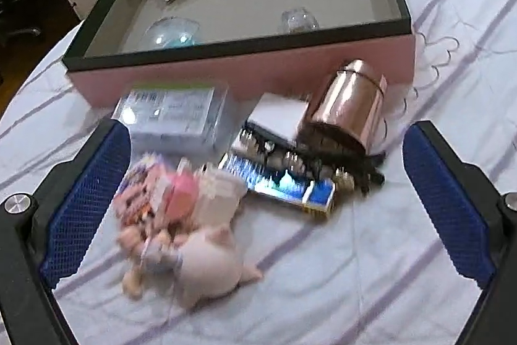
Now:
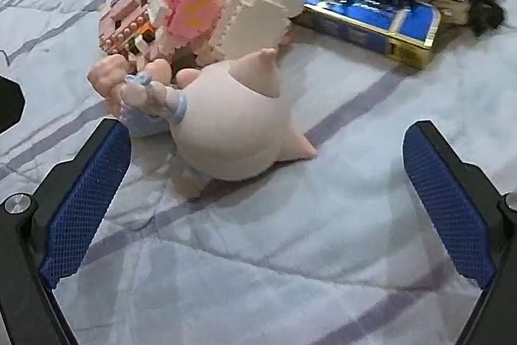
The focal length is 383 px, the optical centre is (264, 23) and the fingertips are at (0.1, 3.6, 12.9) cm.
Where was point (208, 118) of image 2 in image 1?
[195, 261]
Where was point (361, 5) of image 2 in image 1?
[284, 182]
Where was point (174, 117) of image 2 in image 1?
[176, 265]
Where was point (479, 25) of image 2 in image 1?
[365, 188]
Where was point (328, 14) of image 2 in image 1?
[263, 192]
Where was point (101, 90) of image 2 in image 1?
[126, 249]
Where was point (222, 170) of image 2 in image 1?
[206, 289]
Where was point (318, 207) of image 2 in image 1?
[266, 307]
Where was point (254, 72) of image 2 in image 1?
[219, 237]
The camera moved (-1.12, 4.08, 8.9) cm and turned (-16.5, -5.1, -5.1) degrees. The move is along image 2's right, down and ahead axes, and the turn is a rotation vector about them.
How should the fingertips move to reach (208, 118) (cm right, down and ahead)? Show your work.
In image 1: (195, 261)
Lens distortion: too large to triangulate
Estimated depth ≈ 11.2 cm
Right of the camera = (x - centre x) × depth / focal length = (208 - 264) × 11.2 / 383 = -1.6 cm
Down from the camera = (y - centre y) × depth / focal length = (118 - 23) × 11.2 / 383 = 2.8 cm
From the fingertips = (right, down, depth) - fingertips = (-1.6, 2.8, 11.2) - (0.1, 3.6, 12.9) = (-1.7, -0.8, -1.7) cm
Between the fingers? maybe
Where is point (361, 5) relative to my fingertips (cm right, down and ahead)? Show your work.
In image 1: (284, 182)
Lens distortion: too large to triangulate
Estimated depth ≈ 14.5 cm
Right of the camera = (x - centre x) × depth / focal length = (361 - 264) × 14.5 / 383 = 3.7 cm
Down from the camera = (y - centre y) × depth / focal length = (5 - 23) × 14.5 / 383 = -0.7 cm
From the fingertips = (right, down, depth) - fingertips = (3.7, -0.7, 14.5) - (0.1, 3.6, 12.9) = (3.6, -4.3, 1.6) cm
Between the fingers? no
